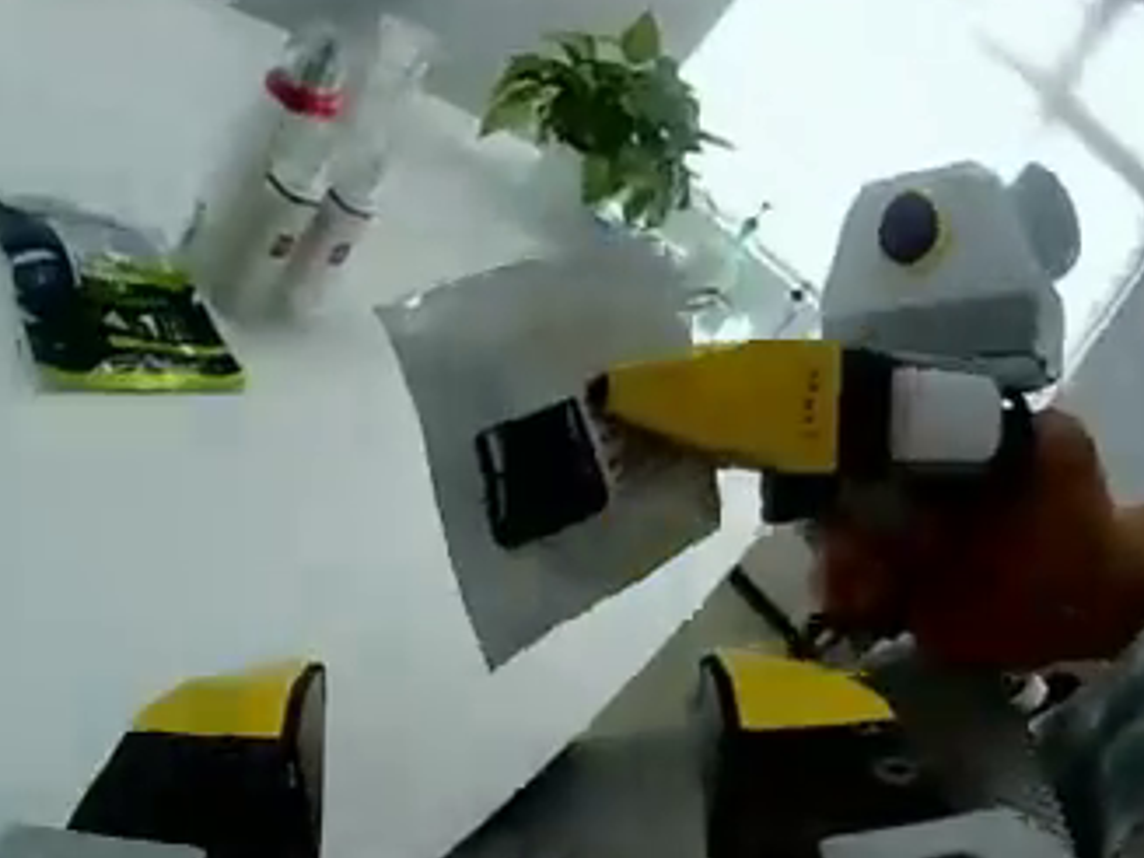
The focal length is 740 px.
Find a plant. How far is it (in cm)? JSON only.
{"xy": [603, 92], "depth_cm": 111.4}
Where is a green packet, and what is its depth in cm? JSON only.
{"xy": [113, 320], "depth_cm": 32.7}
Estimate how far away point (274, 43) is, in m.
1.10
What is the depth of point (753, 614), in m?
2.21
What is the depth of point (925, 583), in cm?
18.6
